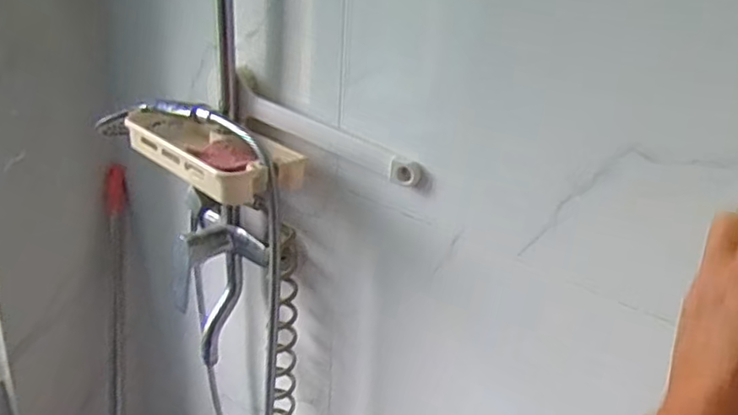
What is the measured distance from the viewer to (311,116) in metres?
0.752

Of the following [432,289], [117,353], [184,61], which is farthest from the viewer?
[117,353]

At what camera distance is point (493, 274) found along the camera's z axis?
2.060 ft

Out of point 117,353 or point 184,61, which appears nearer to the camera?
point 184,61

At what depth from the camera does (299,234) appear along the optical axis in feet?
2.712

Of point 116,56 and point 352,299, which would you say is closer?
point 352,299

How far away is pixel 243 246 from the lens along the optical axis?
87.8cm

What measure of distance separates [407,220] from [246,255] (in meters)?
0.298

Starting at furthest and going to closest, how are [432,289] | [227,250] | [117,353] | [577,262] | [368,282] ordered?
[117,353] → [227,250] → [368,282] → [432,289] → [577,262]

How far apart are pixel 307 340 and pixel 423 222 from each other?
0.318 m

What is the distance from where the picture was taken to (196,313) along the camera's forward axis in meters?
0.974

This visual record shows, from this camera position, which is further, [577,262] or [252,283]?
[252,283]

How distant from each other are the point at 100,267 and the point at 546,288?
0.873 m

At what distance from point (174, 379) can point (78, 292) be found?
265 mm

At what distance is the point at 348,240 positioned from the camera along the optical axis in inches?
30.54

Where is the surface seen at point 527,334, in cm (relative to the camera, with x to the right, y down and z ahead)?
(15.4, 12.3, 61.9)

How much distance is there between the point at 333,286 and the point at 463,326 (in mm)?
216

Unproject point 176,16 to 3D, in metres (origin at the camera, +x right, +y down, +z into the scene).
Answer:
(-0.341, -0.338, 1.126)

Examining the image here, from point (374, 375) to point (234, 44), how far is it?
1.486ft

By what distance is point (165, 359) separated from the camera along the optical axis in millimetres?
1293

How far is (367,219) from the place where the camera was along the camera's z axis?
739mm

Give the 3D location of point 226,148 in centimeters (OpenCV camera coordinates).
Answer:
(-17.8, -7.3, 79.6)

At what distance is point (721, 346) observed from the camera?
315mm
